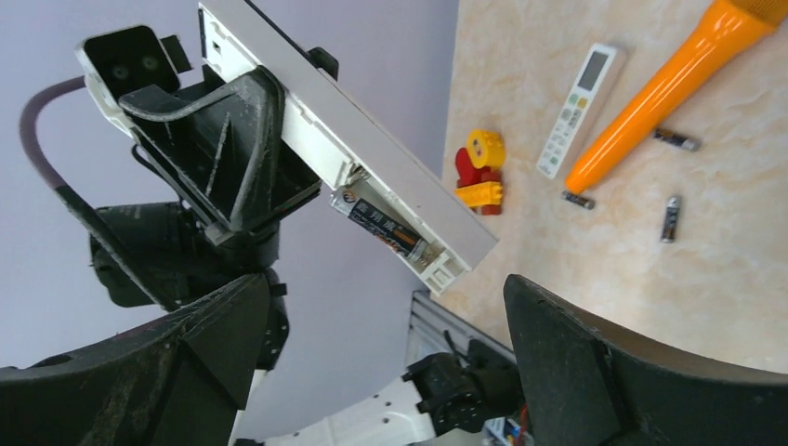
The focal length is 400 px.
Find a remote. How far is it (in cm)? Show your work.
Pixel: (606, 58)
Edges: (564, 103), (595, 118)
Apparent size = √((595 - 564)² + (118 - 103)²) = 34 px
True size ≈ 3.8 cm
Depth = focal length × true size / apparent size = 400 × 3.8 / 34 = 44.7 cm
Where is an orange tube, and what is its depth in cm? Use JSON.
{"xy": [734, 25], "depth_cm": 29.0}
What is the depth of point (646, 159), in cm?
38.9
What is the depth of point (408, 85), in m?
0.75
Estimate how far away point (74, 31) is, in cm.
54.3
